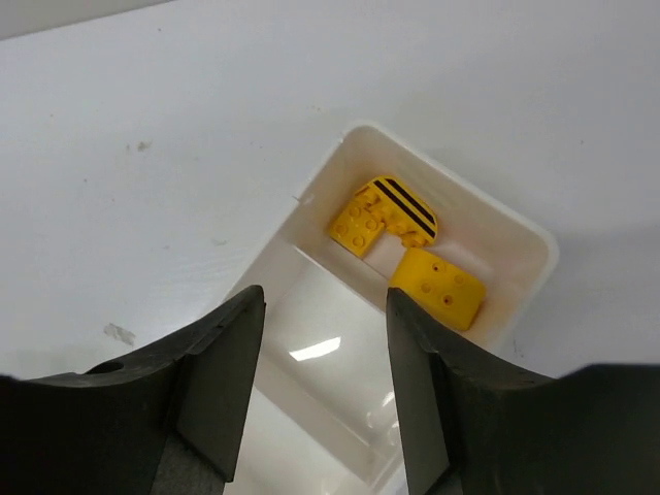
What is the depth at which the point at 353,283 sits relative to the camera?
0.32 m

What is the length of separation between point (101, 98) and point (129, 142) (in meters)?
0.06

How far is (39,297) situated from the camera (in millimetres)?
359

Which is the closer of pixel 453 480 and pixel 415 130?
pixel 453 480

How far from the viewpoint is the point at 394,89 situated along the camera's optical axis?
342mm

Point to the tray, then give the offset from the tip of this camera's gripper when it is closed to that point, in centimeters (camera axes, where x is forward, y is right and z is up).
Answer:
(316,187), offset (10.6, -0.9, 5.5)

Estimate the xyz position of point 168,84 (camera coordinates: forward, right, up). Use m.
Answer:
(0.374, -0.159, 0.150)

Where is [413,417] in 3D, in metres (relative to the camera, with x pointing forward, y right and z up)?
(0.098, 0.018, -0.042)

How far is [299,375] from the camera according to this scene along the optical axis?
313mm

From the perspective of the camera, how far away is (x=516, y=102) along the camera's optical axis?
0.33m

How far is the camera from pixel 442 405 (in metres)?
0.07

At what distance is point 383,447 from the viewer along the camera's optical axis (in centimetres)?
29.5

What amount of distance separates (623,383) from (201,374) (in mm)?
77

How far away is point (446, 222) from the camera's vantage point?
0.29m

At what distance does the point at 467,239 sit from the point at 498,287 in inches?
1.58

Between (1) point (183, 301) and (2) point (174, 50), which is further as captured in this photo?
(2) point (174, 50)

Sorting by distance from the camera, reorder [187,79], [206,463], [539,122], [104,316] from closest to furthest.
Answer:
[206,463] < [539,122] < [104,316] < [187,79]

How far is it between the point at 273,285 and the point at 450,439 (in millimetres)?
236
